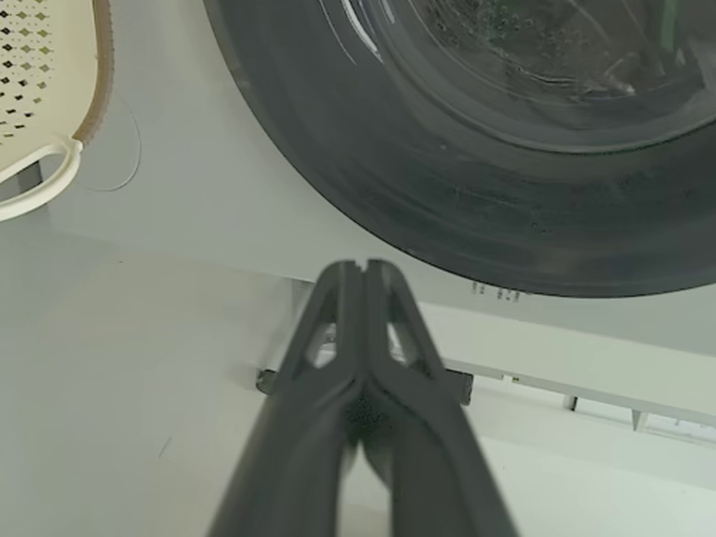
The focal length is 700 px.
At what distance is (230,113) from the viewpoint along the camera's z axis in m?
0.510

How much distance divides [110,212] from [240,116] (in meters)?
0.153

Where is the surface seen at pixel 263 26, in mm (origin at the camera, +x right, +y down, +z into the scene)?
(-62, -158, 444)

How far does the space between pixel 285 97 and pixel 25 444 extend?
0.506m

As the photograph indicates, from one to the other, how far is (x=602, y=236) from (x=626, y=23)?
13.9 centimetres

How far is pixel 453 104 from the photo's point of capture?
0.483 metres

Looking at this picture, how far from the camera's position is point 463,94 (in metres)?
0.480

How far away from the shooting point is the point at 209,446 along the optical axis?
1.245 metres

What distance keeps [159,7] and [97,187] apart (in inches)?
6.51

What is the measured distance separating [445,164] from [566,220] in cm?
8.9

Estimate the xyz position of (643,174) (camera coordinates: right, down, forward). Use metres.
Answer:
(0.182, -0.059, 0.440)

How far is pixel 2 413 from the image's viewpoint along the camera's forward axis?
27.55 inches

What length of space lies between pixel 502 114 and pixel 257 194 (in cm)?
19.3

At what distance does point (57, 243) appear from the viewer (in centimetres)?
68.3

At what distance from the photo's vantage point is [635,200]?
1.457ft

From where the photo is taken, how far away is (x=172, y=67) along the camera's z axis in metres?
0.503

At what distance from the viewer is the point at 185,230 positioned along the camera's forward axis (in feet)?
1.865

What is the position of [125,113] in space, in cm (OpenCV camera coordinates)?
(-18.1, -11.9, 53.1)
